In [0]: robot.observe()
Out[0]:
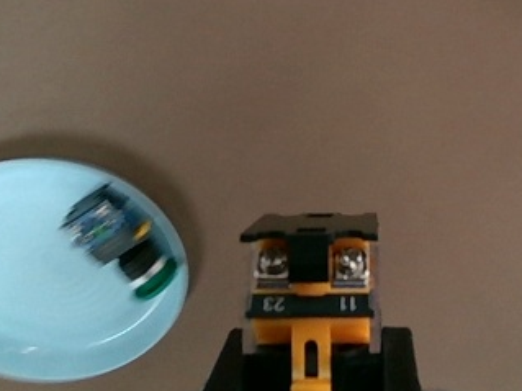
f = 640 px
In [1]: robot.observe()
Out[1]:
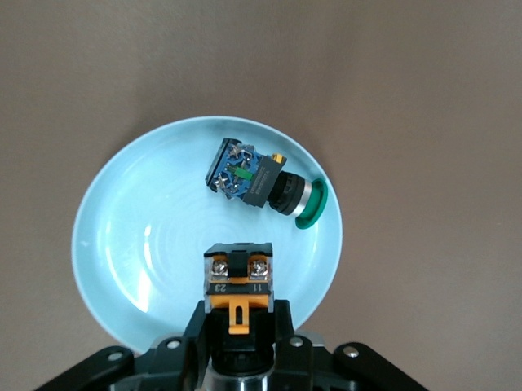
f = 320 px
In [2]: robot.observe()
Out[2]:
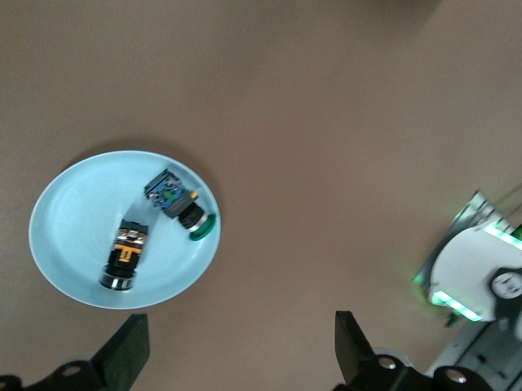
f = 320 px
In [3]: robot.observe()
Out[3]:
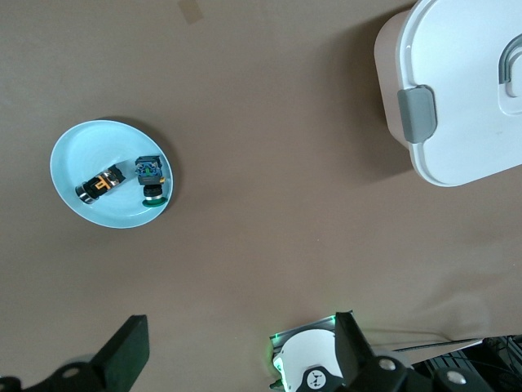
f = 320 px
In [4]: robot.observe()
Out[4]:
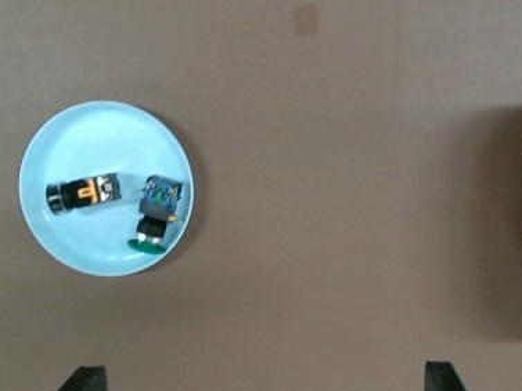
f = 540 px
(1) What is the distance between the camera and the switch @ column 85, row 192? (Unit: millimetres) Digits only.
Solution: 572
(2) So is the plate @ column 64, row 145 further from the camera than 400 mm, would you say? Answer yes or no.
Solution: yes
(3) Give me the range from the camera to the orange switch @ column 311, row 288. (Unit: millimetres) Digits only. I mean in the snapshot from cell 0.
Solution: 141
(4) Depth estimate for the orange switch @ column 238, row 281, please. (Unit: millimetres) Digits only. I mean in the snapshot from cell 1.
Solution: 137
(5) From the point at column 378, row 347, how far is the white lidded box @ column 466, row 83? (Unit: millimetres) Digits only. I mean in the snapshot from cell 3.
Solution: 654
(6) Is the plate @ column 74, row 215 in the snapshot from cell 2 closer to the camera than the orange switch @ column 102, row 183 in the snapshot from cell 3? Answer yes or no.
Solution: yes
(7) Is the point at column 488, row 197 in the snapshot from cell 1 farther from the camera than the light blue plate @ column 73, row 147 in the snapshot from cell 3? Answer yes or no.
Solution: no
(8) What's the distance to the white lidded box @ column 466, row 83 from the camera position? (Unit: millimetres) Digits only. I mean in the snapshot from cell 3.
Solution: 348
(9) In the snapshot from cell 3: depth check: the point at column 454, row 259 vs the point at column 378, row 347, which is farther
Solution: point at column 378, row 347
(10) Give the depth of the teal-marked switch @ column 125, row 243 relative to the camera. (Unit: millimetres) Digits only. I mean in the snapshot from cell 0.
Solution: 442
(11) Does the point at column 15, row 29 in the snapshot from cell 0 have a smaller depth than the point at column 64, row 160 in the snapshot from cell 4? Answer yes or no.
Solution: yes
